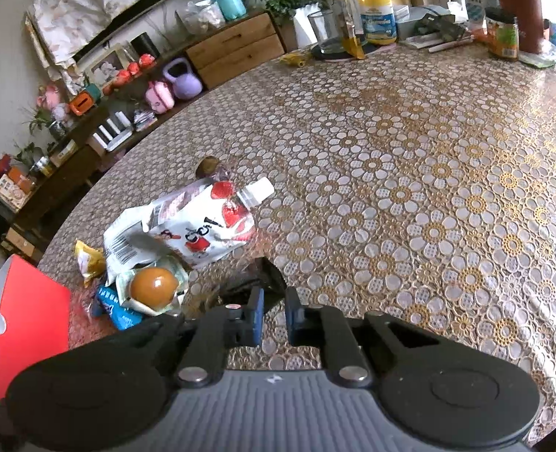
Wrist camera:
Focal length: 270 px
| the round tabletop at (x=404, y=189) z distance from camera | 21.3 centimetres |
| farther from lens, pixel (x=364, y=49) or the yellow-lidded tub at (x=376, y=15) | pixel (x=364, y=49) |
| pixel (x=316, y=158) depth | 27.2 centimetres |
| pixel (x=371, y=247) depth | 19.5 centimetres |
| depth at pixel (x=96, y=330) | 24.7 centimetres |
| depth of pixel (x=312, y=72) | 40.1 centimetres |
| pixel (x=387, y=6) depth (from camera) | 31.9 centimetres |
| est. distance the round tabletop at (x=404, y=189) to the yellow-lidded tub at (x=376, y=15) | 35.0 centimetres |
